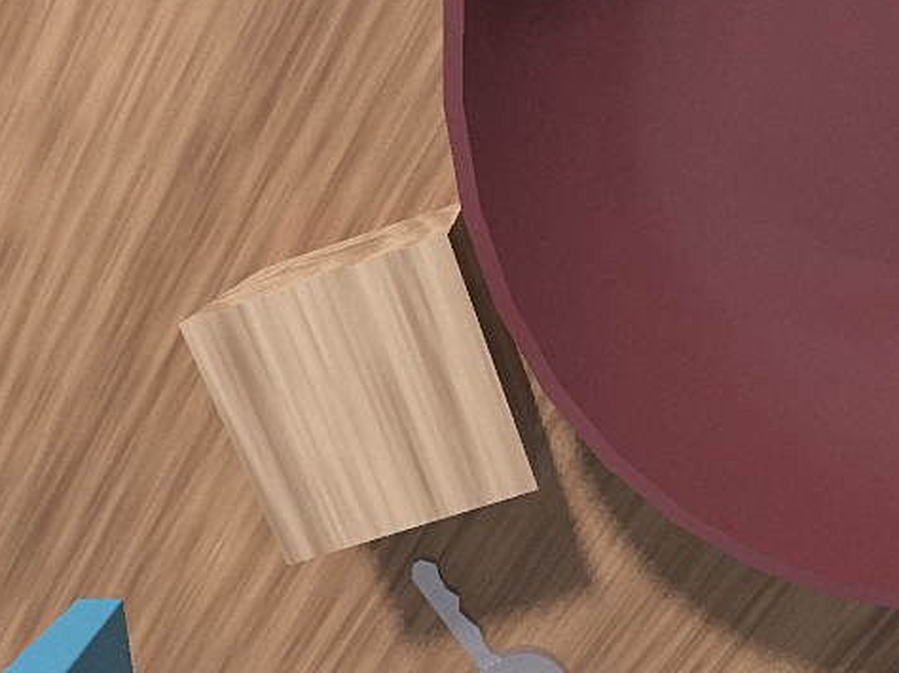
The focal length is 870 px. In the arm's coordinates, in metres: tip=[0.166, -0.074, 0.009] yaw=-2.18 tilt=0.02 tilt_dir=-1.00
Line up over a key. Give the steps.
Key: at (473, 628)
Going straight down, the gripper lands at: (523, 486)
Gap right in the image ≈ -0.012 m
Gap up in the image ≈ -0.060 m
Image right, in the arm's axes = (cos(yaw), sin(yaw)) = (cos(-2.18), sin(-2.18)) = (-0.572, -0.820)
Image up, in the arm's axes = (-sin(yaw), cos(yaw)) = (0.820, -0.572)
Move = gap right * image right + gap up * image up = -0.012 * (-0.572, -0.820) + (-0.060) * (0.820, -0.572) = (-0.042, 0.044) m
Goal = tip + move = (0.166, -0.074) + (-0.042, 0.044) = (0.124, -0.030) m
Length of the move = sqrt((-0.042)^2 + 0.044^2) = 0.061 m
Lined up before moving (within 0.02 m)? 0.061 >= 0.02, so no
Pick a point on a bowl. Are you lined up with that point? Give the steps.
Bowl: at (825, 270)
Going straight down, the gripper lands at: (523, 486)
Gap right in the image ≈ 0.065 m
Gap up in the image ≈ 0.031 m
Image right, in the arm's axes = (cos(yaw), sin(yaw)) = (cos(-2.18), sin(-2.18)) = (-0.572, -0.820)
Image up, in the arm's axes = (-sin(yaw), cos(yaw)) = (0.820, -0.572)
Move = gap right * image right + gap up * image up = 0.065 * (-0.572, -0.820) + 0.031 * (0.820, -0.572) = (-0.012, -0.071) m
Goal = tip + move = (0.166, -0.074) + (-0.012, -0.071) = (0.154, -0.145) m
Length of the move = sqrt((-0.012)^2 + (-0.071)^2) = 0.072 m
Lined up (within 0.02 m)? 0.072 >= 0.02, so no
